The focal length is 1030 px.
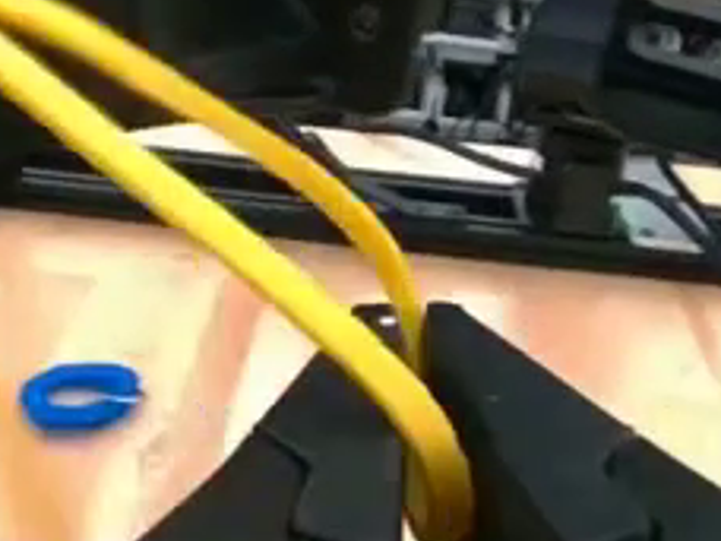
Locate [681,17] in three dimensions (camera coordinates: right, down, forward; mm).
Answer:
(46, -37, 147)

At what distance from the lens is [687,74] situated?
148mm

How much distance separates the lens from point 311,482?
2.69 inches

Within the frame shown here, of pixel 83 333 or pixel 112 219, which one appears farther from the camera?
pixel 112 219

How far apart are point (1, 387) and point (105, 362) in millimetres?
50

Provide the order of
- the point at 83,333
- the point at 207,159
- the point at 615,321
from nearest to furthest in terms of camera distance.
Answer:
the point at 83,333, the point at 615,321, the point at 207,159

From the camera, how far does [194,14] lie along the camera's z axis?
12.2cm

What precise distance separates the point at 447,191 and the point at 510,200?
0.130ft

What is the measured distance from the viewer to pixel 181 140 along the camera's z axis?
2.260ft

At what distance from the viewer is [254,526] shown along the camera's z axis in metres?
0.062

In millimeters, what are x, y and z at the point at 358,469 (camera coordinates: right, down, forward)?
(0, 13, 70)

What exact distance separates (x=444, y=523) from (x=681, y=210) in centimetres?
57.2

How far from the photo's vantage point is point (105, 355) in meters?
0.498

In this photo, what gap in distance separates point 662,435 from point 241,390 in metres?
0.195

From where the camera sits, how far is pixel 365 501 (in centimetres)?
6.6

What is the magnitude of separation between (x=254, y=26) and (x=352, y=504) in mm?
83

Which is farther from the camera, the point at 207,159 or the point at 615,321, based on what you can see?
the point at 207,159

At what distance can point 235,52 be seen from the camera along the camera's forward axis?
5.13 inches

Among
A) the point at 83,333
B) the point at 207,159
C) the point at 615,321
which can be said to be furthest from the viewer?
the point at 207,159

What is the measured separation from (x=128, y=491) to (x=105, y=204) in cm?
24.3

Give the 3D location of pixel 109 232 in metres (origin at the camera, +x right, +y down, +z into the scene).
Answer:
(-0.151, -0.023, 0.606)

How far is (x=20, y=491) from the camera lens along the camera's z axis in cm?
41.4
